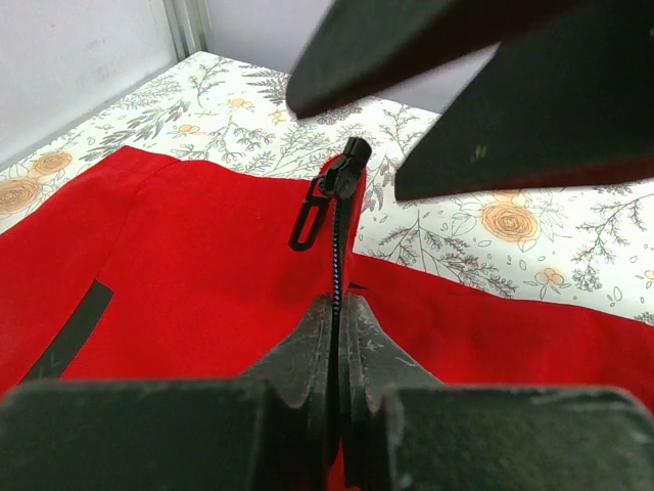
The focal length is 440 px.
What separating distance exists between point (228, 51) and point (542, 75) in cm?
43.8

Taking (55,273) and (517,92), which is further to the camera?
(55,273)

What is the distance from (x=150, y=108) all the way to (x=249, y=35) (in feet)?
0.456

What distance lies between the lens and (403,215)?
30.5 cm

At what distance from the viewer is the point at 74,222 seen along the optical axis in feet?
0.891

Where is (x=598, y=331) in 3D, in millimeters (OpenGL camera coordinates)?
(145, -46, -225)

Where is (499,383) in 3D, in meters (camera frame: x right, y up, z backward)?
(0.084, -0.066, -0.207)

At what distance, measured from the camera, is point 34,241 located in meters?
0.254

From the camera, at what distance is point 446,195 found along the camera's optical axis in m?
0.134

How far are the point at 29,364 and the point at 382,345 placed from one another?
0.204 m

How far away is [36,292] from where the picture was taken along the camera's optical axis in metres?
0.239

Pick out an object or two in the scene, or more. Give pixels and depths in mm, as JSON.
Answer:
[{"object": "dark slider", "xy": [341, 173], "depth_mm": 130}]

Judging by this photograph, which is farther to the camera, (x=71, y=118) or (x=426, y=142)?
(x=71, y=118)

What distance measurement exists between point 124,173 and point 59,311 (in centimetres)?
11.1

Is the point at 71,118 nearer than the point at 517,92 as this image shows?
No

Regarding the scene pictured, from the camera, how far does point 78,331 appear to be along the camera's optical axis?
232 millimetres

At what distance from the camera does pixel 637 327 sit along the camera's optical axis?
0.736ft

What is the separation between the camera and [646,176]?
0.116 metres
